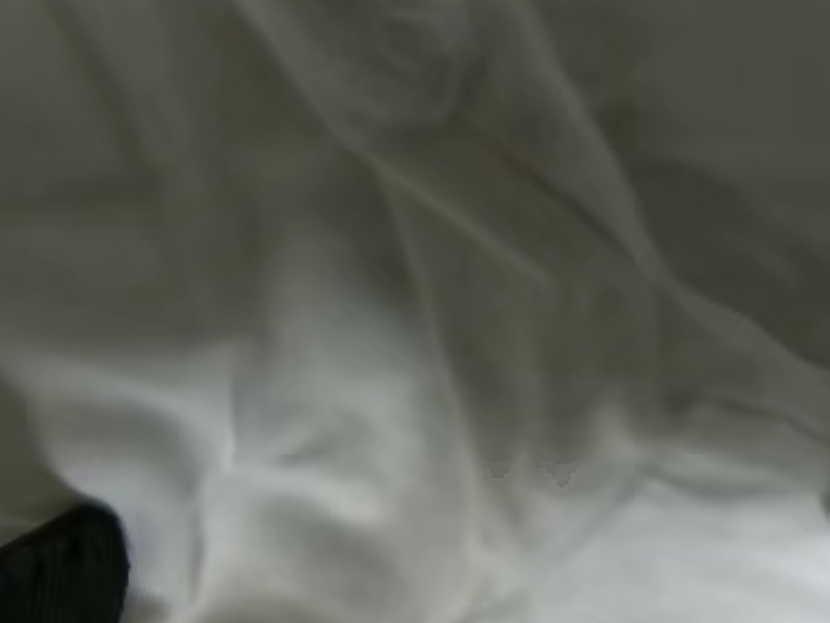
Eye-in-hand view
The cloth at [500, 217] sideways from the fingers: how far? Report lengths in centimeters.
=> Right: 0.2 cm.
How far ahead along the tool axis is the cloth from the TCP? Report lengths in centimeters.
=> 0.7 cm.
